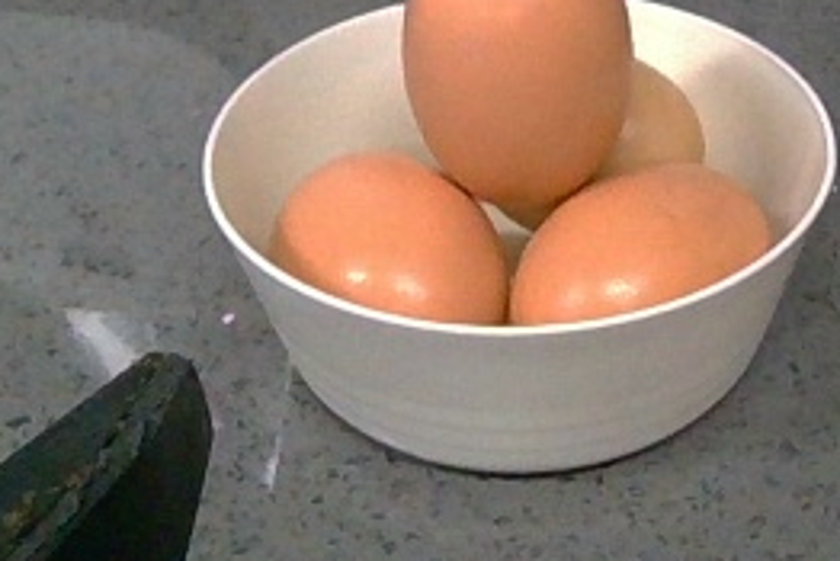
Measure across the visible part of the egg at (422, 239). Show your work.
Actual span ≈ 4.3 cm
Opposite edges: (282, 204), (503, 260)
Span in pixels = sqrt((503 - 282)^2 + (260 - 204)^2) = 228 px
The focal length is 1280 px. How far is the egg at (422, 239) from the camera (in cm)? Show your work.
Depth = focal length * actual span / span in pixels = 1280 * 4.3 / 228 = 24.1 cm
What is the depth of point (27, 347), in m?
0.26
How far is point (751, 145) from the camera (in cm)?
27.1
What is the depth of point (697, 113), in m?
0.28
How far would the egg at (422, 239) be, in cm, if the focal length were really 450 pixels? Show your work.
Depth = focal length * actual span / span in pixels = 450 * 4.3 / 228 = 8.5 cm
